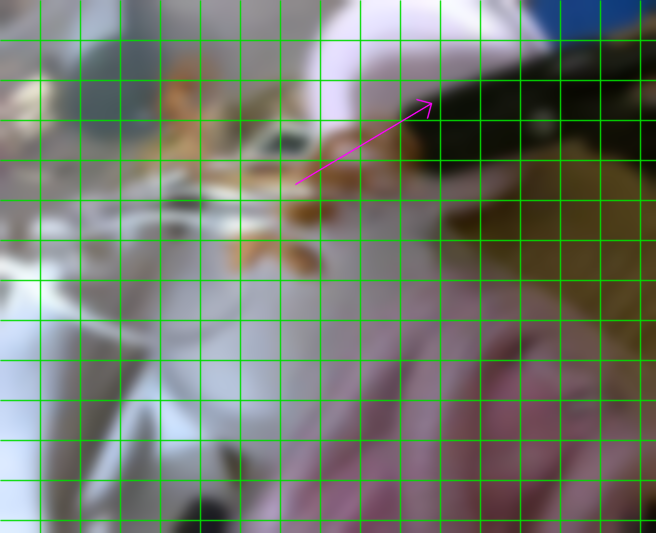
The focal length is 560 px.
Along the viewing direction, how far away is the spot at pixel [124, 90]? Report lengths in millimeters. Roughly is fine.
155 mm
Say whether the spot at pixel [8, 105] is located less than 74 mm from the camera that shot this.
no
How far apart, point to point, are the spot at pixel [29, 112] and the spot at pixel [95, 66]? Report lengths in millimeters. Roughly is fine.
22 mm
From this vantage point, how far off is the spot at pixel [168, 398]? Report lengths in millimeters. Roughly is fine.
123 mm
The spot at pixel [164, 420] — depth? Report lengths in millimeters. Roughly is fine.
124 mm
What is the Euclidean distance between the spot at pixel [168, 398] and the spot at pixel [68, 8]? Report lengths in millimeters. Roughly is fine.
102 mm
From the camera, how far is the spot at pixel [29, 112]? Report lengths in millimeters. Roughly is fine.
137 mm
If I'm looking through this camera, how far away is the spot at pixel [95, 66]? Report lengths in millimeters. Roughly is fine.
143 mm
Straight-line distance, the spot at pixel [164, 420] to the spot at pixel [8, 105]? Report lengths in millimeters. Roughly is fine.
94 mm
